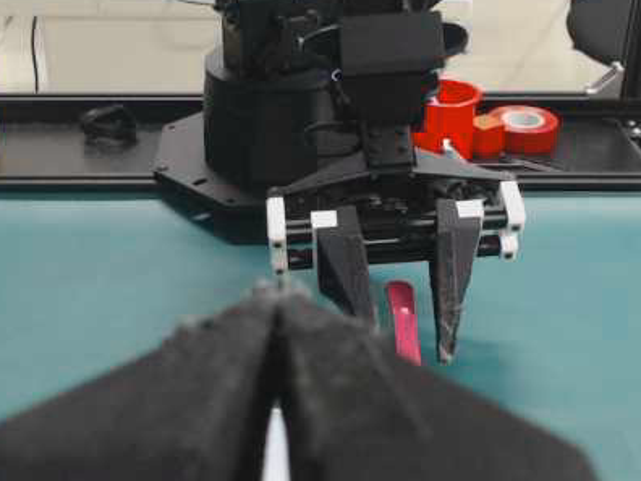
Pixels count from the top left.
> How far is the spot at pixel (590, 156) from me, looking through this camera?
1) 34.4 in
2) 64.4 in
1
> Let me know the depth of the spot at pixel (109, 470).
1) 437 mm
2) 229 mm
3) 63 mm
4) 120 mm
3
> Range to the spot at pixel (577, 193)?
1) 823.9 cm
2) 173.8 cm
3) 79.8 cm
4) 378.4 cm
3
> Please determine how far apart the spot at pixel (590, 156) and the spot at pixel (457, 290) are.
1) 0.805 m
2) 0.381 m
2
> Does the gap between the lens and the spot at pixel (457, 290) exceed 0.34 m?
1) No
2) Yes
2
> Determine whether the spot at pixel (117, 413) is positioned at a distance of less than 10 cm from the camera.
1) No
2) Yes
2
